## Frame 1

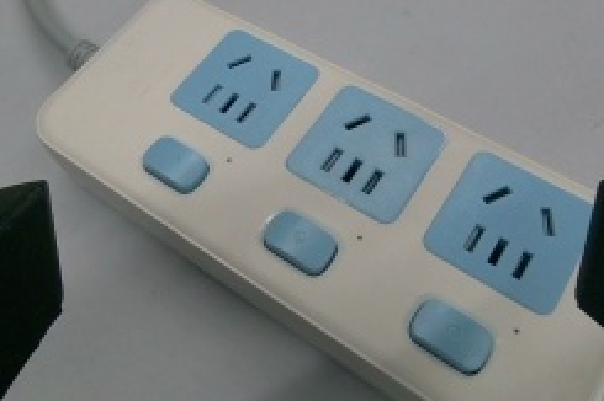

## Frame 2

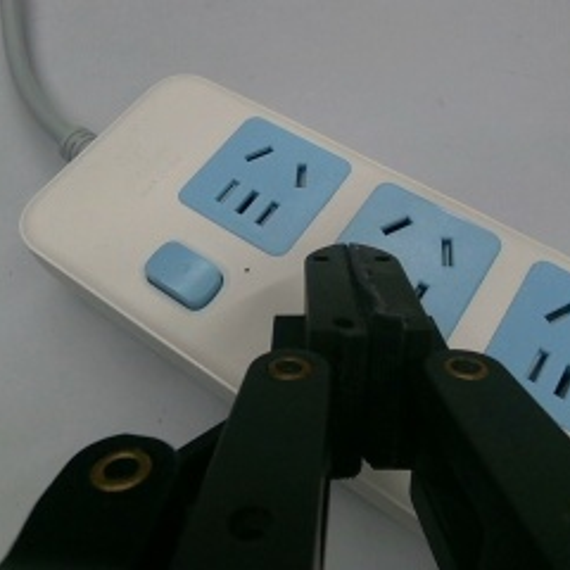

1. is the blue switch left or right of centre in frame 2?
left
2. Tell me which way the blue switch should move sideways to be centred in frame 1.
left
